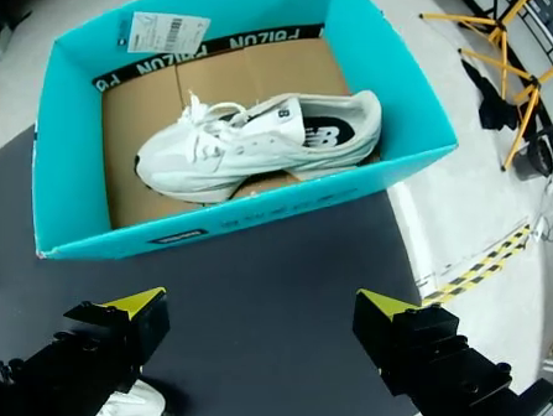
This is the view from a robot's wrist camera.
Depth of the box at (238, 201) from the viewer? Estimated at 175 mm.
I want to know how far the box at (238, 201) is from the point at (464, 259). That's roughly 1443 mm.
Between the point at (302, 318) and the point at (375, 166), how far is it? It comes to 219 mm.
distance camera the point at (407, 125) Approximately 268 mm.
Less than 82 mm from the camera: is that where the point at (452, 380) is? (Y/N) Y
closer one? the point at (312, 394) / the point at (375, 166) The point at (375, 166), by the look of it.
